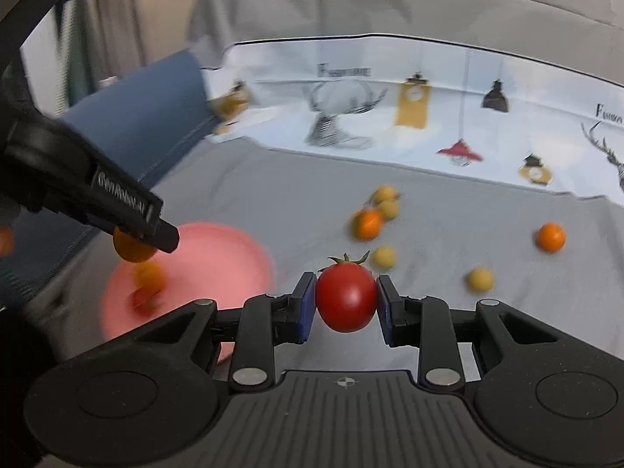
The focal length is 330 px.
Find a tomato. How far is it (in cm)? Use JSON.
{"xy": [346, 290], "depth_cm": 12.9}
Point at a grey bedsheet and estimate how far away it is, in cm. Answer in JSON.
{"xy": [618, 287], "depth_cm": 30.2}
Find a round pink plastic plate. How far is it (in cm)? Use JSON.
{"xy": [217, 262], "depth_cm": 35.5}
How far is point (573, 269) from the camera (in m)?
0.34
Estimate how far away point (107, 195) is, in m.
0.11
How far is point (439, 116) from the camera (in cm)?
60.7
